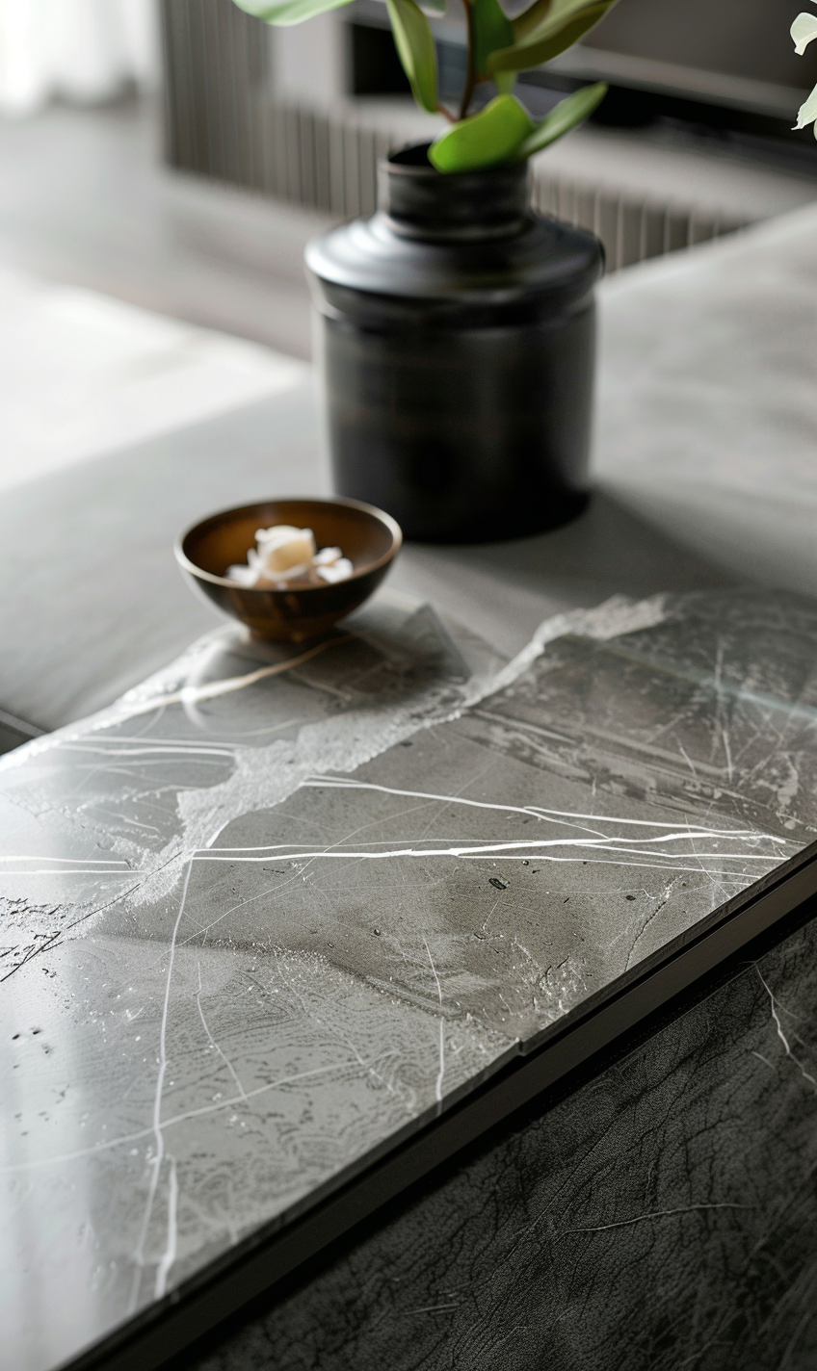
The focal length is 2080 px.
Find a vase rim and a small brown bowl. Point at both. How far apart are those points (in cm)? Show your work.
Vase rim: pixel (434, 173), depth ≈ 106.7 cm
Small brown bowl: pixel (289, 607), depth ≈ 99.8 cm
Gap in the image plane ≈ 23.6 cm
Depth gap = 106.7 - 99.8 = 6.9 cm
Total distance = √(gap in the image plane² + depth gap²) = √(23.6² + 6.9²) = 24.6 cm
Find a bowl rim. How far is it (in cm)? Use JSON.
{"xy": [282, 501], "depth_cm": 107.0}
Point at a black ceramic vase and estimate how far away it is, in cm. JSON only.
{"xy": [457, 354], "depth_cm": 106.9}
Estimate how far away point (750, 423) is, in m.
1.26
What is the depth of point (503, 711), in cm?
97.6
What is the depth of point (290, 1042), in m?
0.80
